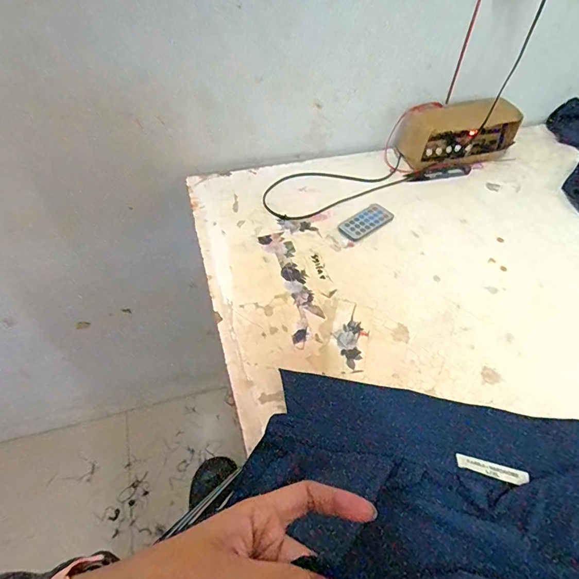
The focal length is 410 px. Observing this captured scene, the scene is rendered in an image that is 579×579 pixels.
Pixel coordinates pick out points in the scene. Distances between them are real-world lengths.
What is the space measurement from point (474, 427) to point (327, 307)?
0.207 metres

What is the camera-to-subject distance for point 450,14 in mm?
585

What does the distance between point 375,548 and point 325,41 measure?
2.021 ft

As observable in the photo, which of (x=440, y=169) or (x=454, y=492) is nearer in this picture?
(x=454, y=492)

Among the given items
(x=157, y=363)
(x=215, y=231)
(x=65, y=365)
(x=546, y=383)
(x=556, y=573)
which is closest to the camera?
(x=556, y=573)

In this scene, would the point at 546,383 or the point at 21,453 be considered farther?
the point at 21,453

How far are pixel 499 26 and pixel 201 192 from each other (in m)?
0.526

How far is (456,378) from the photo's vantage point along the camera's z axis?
1.469 ft

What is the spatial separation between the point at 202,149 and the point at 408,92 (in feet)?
1.126

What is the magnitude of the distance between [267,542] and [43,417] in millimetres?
1107

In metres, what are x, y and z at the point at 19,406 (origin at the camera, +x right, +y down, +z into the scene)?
(-0.715, 0.310, 1.072)

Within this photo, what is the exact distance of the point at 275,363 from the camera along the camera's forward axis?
456 millimetres

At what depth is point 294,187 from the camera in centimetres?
64.7

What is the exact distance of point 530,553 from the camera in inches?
13.03

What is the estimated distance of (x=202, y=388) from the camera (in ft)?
3.895

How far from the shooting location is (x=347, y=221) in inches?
23.34

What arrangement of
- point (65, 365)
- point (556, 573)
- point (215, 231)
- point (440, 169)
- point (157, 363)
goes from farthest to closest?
point (157, 363) → point (65, 365) → point (440, 169) → point (215, 231) → point (556, 573)

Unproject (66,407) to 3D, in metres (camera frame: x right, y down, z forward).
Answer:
(-0.607, 0.320, 1.102)

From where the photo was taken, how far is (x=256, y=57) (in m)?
0.566

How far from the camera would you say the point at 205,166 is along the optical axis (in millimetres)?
668

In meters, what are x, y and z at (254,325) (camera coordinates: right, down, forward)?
(-0.042, 0.044, 0.487)

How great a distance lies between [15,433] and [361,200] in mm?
1125

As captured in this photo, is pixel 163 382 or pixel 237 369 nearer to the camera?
pixel 237 369
